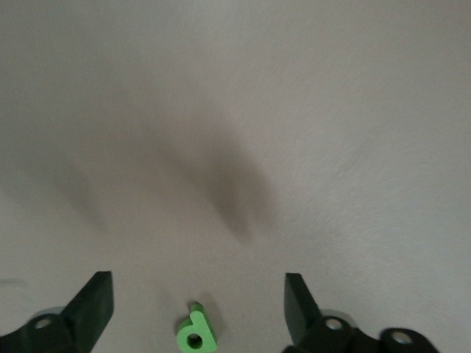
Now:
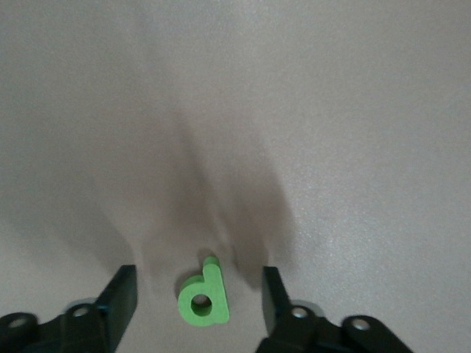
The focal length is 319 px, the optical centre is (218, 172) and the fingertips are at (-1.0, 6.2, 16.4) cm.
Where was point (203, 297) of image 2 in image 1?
[194, 335]
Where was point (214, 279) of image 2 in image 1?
[200, 322]
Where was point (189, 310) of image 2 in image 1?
[186, 346]
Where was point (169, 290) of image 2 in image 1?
[169, 333]
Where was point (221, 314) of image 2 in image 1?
[210, 345]
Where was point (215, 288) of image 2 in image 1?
[202, 328]
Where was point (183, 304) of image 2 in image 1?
[180, 342]
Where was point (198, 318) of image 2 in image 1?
[194, 351]
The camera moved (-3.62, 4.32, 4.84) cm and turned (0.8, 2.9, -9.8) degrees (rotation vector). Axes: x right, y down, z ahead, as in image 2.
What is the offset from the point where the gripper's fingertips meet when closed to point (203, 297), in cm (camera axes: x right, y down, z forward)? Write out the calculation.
In image 1: (194, 335)
Lens distortion: small
With the camera's turn undone = (194, 335) rotated by (-0.8, -2.9, 9.8) degrees = (149, 334)
Shift in x = 149 - 203 = -54 px
Pixels from centre = 149 - 218 = -69 px
Depth = (focal length · move right - pixels from centre · move ahead) / shift = (319 · (-3.62) - (-69) · 4.84) / (-54) = (-1154.78 - (-333.96)) / (-54) = -820.82 / (-54) = 15.2 cm
Right of the camera = (x - centre x) · depth / focal length = (203 - 218) · 15.2 / 319 = -0.7 cm
Down from the camera = (y - centre y) · depth / focal length = (297 - 172) · 15.2 / 319 = 6.0 cm
Offset = (right, down, depth) - fingertips = (-0.7, 6.0, 15.2) - (-1.0, 6.2, 16.4) = (0.3, -0.2, -1.2) cm
Between the fingers? yes
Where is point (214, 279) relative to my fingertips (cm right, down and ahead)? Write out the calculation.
In image 1: (200, 322)
Lens distortion: small
With the camera's turn undone = (200, 322) rotated by (-0.8, -2.9, 9.8) degrees = (158, 322)
Shift in x = 158 - 214 = -56 px
Pixels from centre = 158 - 218 = -60 px
Depth = (focal length · move right - pixels from centre · move ahead) / shift = (319 · (-3.62) - (-60) · 4.84) / (-56) = (-1154.78 - (-290.4)) / (-56) = -864.38 / (-56) = 15.4 cm
Right of the camera = (x - centre x) · depth / focal length = (214 - 218) · 15.4 / 319 = -0.2 cm
Down from the camera = (y - centre y) · depth / focal length = (279 - 172) · 15.4 / 319 = 5.2 cm
Offset = (right, down, depth) - fingertips = (-0.2, 5.2, 15.4) - (-1.0, 6.2, 16.4) = (0.8, -1.0, -1.0) cm
Between the fingers? maybe
